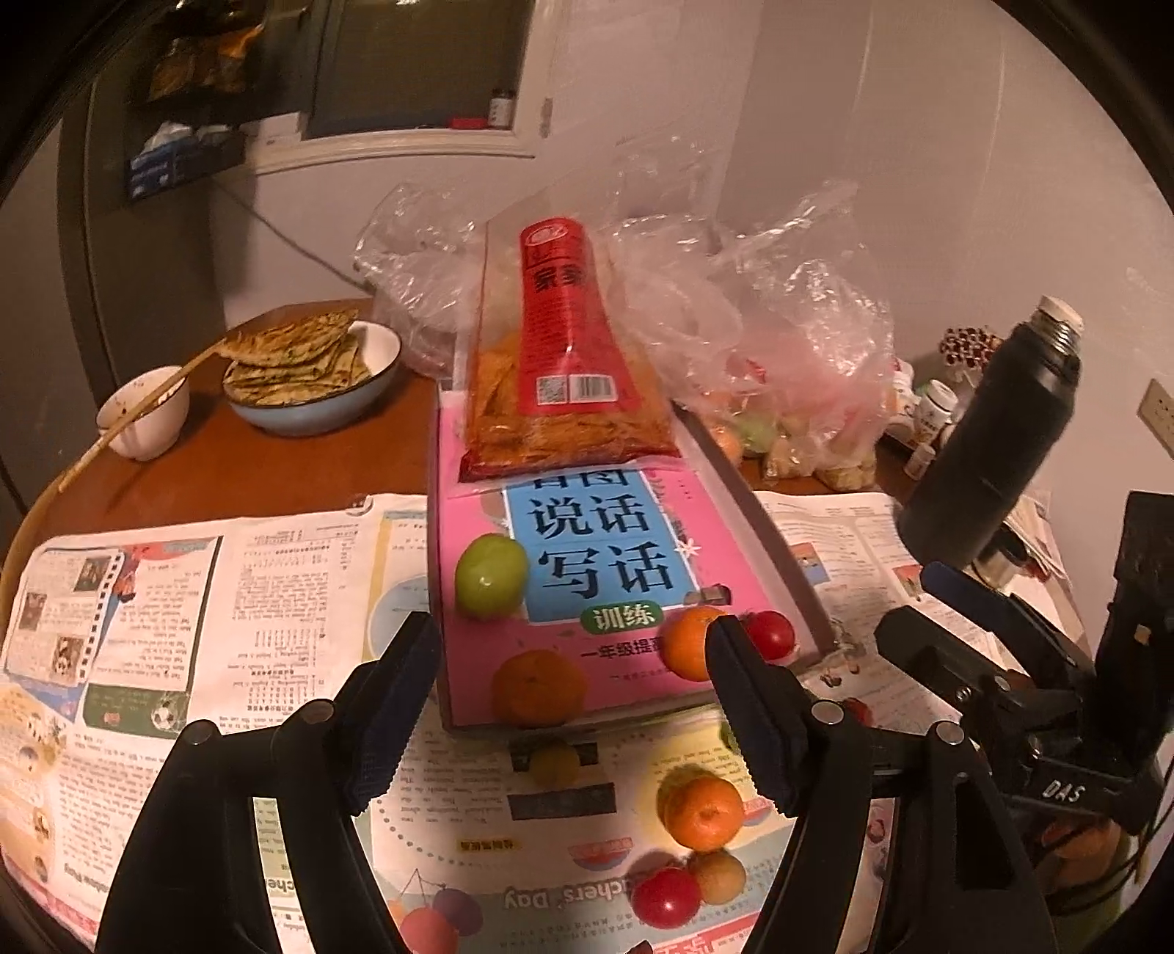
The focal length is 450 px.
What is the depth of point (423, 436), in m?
0.37
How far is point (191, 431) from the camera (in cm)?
32.7
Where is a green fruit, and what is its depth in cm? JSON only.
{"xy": [495, 568], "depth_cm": 22.9}
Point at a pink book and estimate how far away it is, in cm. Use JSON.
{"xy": [625, 548], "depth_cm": 30.0}
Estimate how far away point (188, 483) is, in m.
0.28
